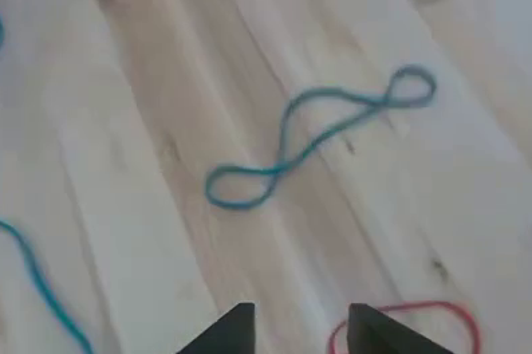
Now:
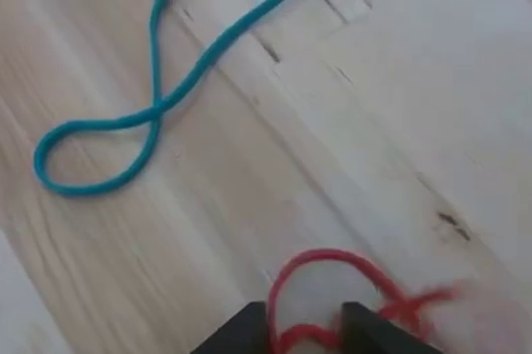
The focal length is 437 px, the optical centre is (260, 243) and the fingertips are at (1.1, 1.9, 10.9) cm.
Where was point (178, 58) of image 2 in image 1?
[295, 141]
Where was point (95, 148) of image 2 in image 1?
[240, 182]
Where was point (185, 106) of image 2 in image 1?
[294, 169]
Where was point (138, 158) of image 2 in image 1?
[262, 194]
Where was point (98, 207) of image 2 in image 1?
[236, 217]
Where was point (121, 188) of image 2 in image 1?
[250, 209]
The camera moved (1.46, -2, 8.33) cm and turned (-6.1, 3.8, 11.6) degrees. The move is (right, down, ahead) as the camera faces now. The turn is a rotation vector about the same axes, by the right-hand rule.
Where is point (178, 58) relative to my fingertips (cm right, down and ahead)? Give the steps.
Match in image 1: (295, 141)
Lens distortion: small
Corrected for the turn = (295, 141) rotated by (6.1, -3.8, -11.6) degrees = (240, 89)
Disparity in x = 240 - 178 = 62 px
Pixels from centre = 240 - 260 = -20 px
Depth = (focal length * move right - pixels from centre * move ahead) / disparity = (437 * 1.46 - (-20) * 8.33) / 62 = (638.02 - (-166.6)) / 62 = 804.62 / 62 = 13.0 cm
Right of the camera = (x - centre x) * depth / focal length = (178 - 260) * 13.0 / 437 = -2.4 cm
Down from the camera = (y - centre y) * depth / focal length = (58 - 243) * 13.0 / 437 = -5.5 cm
Offset = (right, down, depth) - fingertips = (-2.4, -5.5, 13.0) - (1.1, 1.9, 10.9) = (-3.5, -7.4, 2.1) cm
Would closing now pinch that exact spot? no
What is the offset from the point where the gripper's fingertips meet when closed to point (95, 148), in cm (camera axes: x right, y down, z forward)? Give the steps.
Match in image 1: (240, 182)
Lens distortion: small
Corrected for the turn = (240, 182) rotated by (6.1, -3.8, -11.6) degrees = (193, 142)
Disparity in x = 193 - 95 = 98 px
Pixels from centre = 193 - 260 = -67 px
Depth = (focal length * move right - pixels from centre * move ahead) / disparity = (437 * 1.46 - (-67) * 8.33) / 98 = (638.02 - (-558.11)) / 98 = 1196.13 / 98 = 12.2 cm
Right of the camera = (x - centre x) * depth / focal length = (95 - 260) * 12.2 / 437 = -4.6 cm
Down from the camera = (y - centre y) * depth / focal length = (148 - 243) * 12.2 / 437 = -2.7 cm
Offset = (right, down, depth) - fingertips = (-4.6, -2.7, 12.2) - (1.1, 1.9, 10.9) = (-5.7, -4.6, 1.3) cm
Would closing now pinch that exact spot? no
